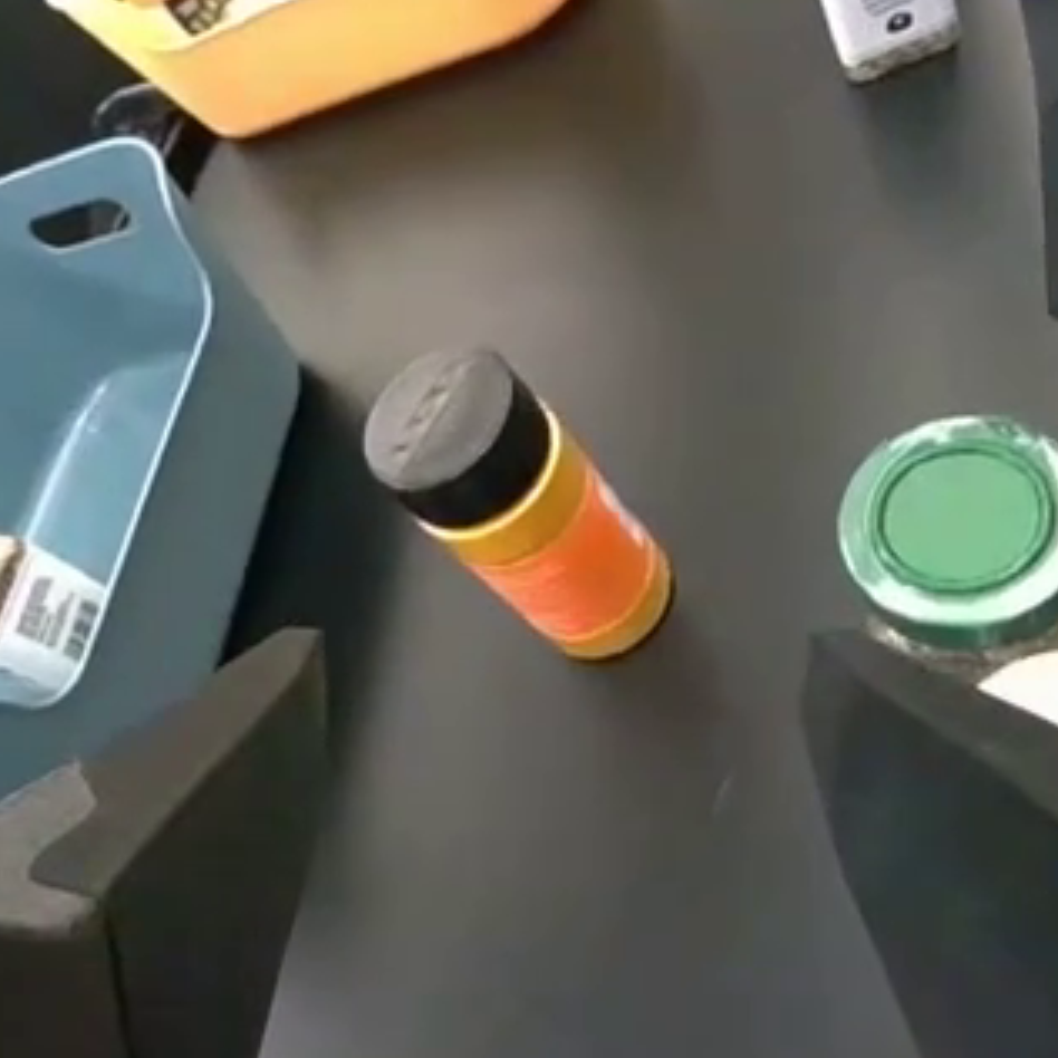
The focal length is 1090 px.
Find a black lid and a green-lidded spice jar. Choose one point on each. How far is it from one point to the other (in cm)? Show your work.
Black lid: pixel (453, 436), depth ~ 27.1 cm
Green-lidded spice jar: pixel (969, 520), depth ~ 19.9 cm
Offset in the image plane ~ 9.8 cm
Depth offset = 27.1 - 19.9 = 7.2 cm
Straight-line distance = sqrt(offset in the image plane**2 + depth offset**2) = sqrt(9.8**2 + 7.2**2) = 12.2 cm
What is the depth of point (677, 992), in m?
0.29
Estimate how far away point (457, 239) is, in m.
0.49
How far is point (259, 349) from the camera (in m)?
0.45
